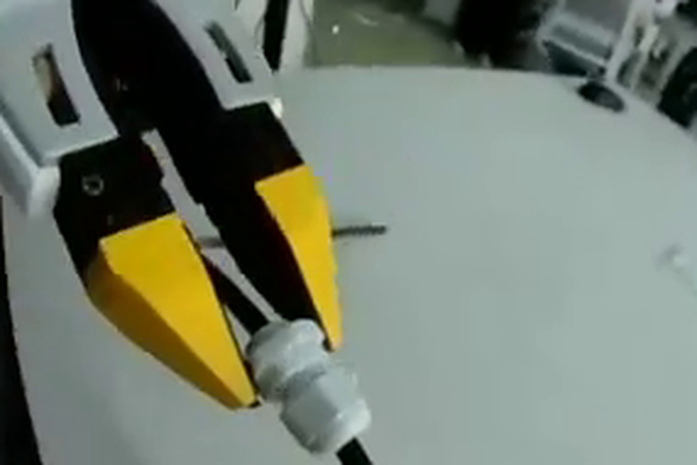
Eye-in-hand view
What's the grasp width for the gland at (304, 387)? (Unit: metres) roughly 0.016 m
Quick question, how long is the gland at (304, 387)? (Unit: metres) roughly 0.030 m
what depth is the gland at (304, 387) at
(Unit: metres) roughly 0.103 m
